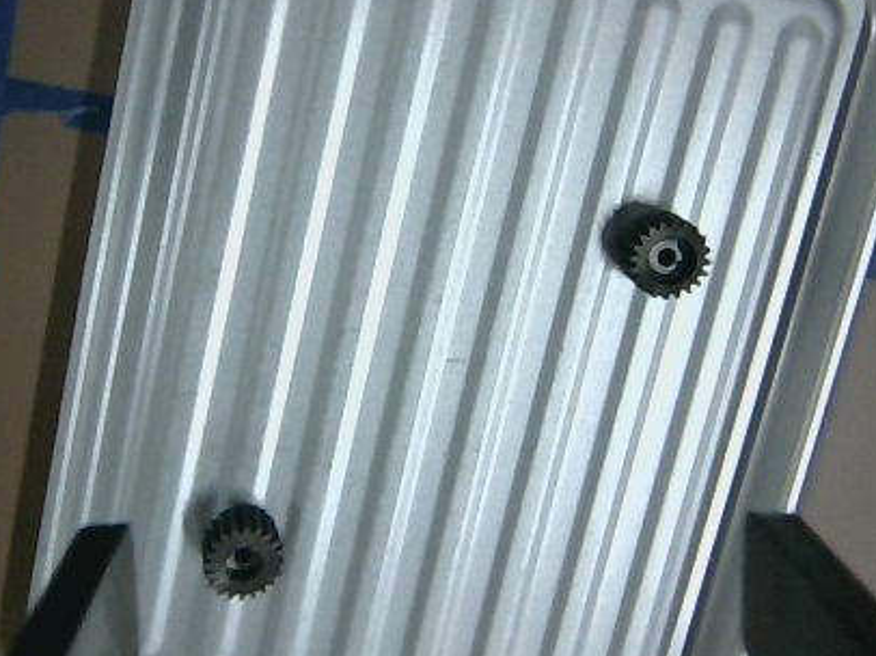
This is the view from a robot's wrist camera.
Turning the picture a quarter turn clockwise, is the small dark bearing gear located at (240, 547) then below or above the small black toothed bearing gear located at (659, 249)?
Above
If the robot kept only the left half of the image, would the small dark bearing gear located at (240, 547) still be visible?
Yes
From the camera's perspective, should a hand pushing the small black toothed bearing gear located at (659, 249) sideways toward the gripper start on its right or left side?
Right
